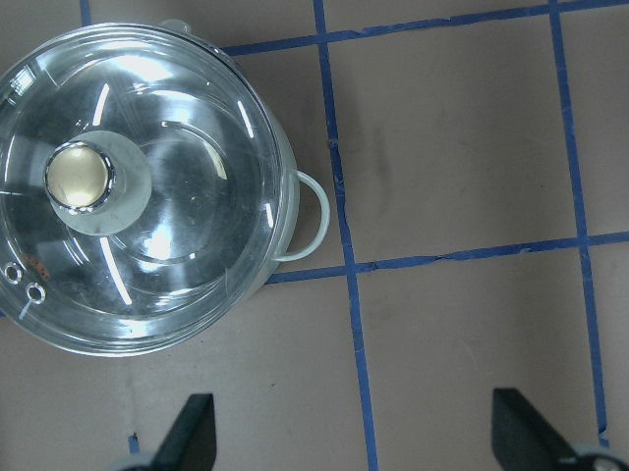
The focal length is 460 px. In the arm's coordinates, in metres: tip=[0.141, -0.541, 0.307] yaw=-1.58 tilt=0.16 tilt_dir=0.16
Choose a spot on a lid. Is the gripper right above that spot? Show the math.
Lid: at (141, 162)
Spot straight below the gripper: (338, 306)
Error right in the image ≈ -0.131 m
Error up in the image ≈ 0.116 m
Image right, in the arm's axes = (cos(yaw), sin(yaw)) = (cos(-1.58), sin(-1.58)) = (-0.009, -1.000)
Image up, in the arm's axes = (-sin(yaw), cos(yaw)) = (1.000, -0.009)
Move = error right × image right + error up × image up = -0.131 × (-0.009, -1.000) + 0.116 × (1.000, -0.009) = (0.117, 0.130) m
Target = tip + move = (0.141, -0.541) + (0.117, 0.130) = (0.258, -0.411) m
Length of the move = √(0.117² + 0.130²) = 0.175 m
Lined up (within 0.02 m)? 0.175 ≥ 0.02, so no
